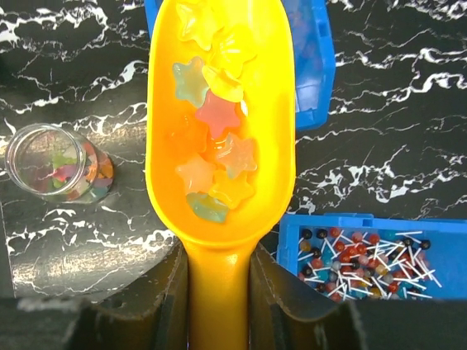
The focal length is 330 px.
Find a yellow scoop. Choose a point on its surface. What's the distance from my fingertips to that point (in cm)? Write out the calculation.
Where the fingertips would meet: at (219, 243), depth ≈ 14.9 cm
Yellow scoop: at (218, 248), depth ≈ 11.5 cm
Forward = object depth - fingertip depth = 11.5 - 14.9 = -3.4 cm
Right of the fingertips ≈ 0.0 cm
Down from the fingertips ≈ -0.3 cm
Straight-line distance = sqrt(forward^2 + right^2 + down^2) = sqrt((-3.4)^2 + 0.0^2 + (-0.3)^2) = 3.4 cm
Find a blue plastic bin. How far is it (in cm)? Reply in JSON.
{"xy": [455, 255], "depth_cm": 42.0}
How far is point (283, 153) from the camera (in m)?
0.126
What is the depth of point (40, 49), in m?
0.400
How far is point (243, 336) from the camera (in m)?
0.120
